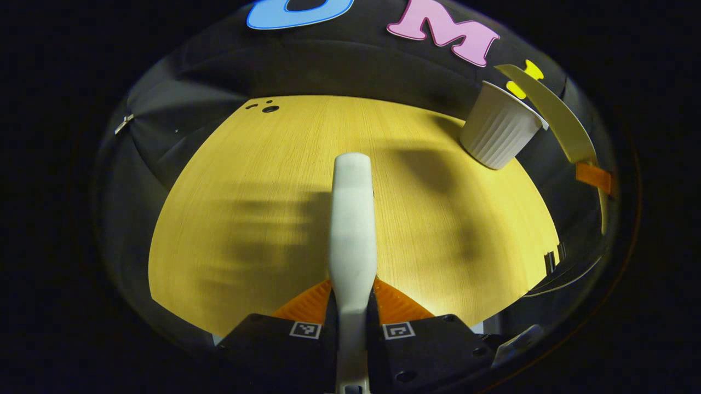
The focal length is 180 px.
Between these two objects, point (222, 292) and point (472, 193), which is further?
point (472, 193)

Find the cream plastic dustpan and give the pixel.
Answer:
(558,117)

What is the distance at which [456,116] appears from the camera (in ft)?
1.759

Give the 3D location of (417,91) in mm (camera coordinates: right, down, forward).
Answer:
(227, -423, 456)

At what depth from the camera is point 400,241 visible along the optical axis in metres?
0.235

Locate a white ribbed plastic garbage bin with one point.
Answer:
(499, 134)

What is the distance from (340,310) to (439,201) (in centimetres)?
26.6

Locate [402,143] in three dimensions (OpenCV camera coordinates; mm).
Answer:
(119, -151, 375)

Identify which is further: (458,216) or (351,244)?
(458,216)

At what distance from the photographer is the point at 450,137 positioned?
1.448ft

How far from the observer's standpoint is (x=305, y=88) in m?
0.457

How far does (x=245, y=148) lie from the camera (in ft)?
1.025

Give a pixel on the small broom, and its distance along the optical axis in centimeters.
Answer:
(352,219), 12.3 centimeters

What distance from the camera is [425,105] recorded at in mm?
517

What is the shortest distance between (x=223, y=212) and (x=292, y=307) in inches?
8.68

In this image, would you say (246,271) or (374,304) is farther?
(246,271)

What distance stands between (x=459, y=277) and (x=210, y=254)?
1.221 ft

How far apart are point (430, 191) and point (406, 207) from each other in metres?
0.072

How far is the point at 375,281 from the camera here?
0.128 m

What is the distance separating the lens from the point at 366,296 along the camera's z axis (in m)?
0.101

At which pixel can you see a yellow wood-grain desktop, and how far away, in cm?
(263, 180), 26.8 cm
